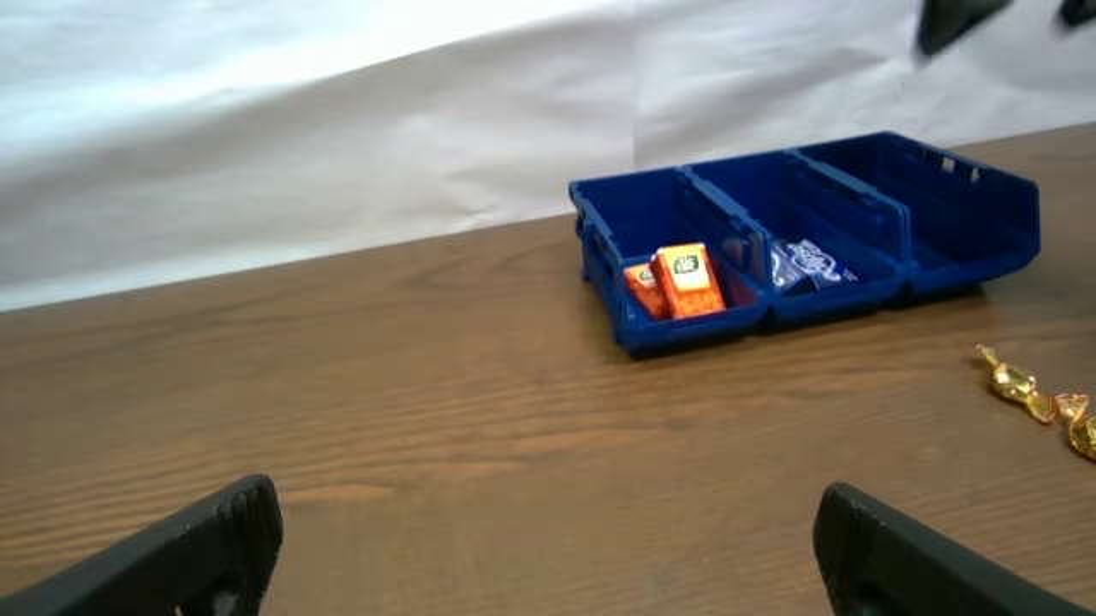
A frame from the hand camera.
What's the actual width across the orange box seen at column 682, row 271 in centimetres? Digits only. 3.8
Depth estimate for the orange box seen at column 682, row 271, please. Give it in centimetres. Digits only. 39.5
